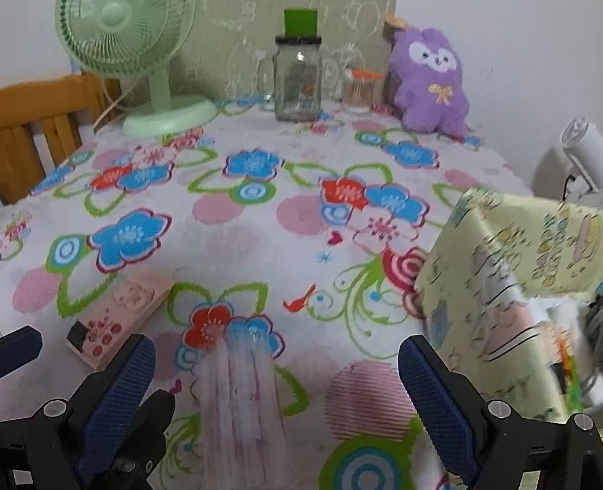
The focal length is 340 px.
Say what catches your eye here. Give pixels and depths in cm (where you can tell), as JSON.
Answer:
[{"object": "purple plush toy", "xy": [431, 79], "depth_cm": 47.6}, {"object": "clear wrapped pack", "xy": [246, 419]}, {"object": "glass jar", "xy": [298, 79]}, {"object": "yellow-green patterned box", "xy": [534, 255], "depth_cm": 19.5}, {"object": "bench", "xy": [224, 223], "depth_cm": 30.8}]

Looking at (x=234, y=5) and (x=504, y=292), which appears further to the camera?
(x=234, y=5)

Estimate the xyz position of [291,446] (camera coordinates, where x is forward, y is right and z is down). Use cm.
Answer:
(16.1, -0.4, 11.1)

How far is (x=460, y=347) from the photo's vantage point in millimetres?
156

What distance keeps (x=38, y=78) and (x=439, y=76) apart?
0.84m

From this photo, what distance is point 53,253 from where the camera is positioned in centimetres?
26.7

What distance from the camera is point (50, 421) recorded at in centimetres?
5.7

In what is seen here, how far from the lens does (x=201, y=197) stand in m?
0.34

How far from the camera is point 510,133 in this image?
64.6 cm

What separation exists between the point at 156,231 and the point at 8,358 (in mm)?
199

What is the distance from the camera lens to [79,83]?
528 millimetres

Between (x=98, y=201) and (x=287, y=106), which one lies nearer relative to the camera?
(x=98, y=201)

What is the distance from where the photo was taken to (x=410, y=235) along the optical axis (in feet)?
1.00

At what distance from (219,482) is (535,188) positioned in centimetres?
94.8

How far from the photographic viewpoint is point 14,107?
536mm

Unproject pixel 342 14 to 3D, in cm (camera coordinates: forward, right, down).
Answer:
(51.3, 8.4, -42.7)

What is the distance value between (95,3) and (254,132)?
0.31m

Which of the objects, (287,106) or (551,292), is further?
(287,106)
